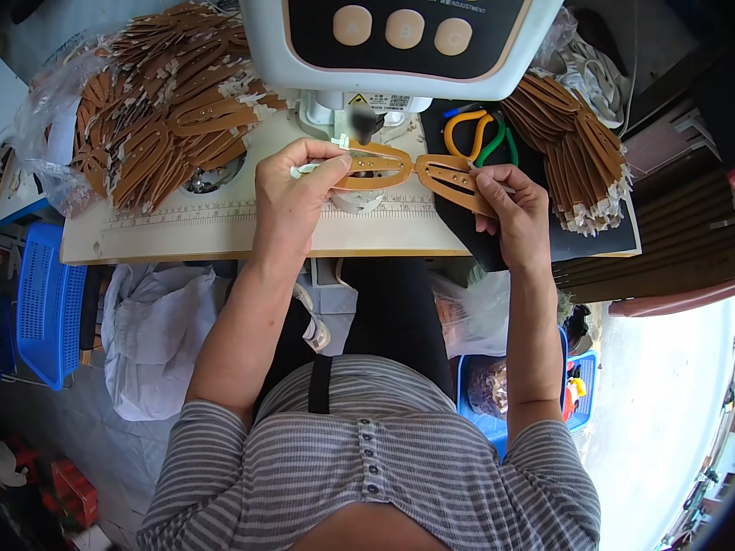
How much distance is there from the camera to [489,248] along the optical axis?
291mm

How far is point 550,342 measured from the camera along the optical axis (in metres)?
0.270

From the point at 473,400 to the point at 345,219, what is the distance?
35.72 inches

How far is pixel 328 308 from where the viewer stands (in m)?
1.006

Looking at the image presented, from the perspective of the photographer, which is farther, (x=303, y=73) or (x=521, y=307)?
(x=521, y=307)

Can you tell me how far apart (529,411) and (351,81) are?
379 millimetres

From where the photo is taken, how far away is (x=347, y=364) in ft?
1.321

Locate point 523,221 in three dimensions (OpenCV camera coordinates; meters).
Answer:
(0.144, -0.049, 0.229)

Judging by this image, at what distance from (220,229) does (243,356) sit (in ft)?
0.454

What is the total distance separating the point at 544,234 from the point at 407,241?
0.143m

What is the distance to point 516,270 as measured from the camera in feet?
0.875

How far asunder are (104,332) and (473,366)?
114.5cm

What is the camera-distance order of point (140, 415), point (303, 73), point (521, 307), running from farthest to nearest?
point (140, 415)
point (521, 307)
point (303, 73)

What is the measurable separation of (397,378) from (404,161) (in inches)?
11.46

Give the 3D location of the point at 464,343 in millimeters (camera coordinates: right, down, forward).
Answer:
(299, 208, 813)

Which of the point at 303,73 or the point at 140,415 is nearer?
the point at 303,73

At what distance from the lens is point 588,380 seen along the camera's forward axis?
115.5 cm

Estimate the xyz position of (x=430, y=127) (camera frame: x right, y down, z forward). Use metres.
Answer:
(0.080, -0.182, 0.310)

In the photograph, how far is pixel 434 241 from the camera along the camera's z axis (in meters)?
0.299

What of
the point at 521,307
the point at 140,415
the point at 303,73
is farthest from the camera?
the point at 140,415

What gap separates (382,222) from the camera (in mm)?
290

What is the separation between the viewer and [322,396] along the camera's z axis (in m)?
0.318
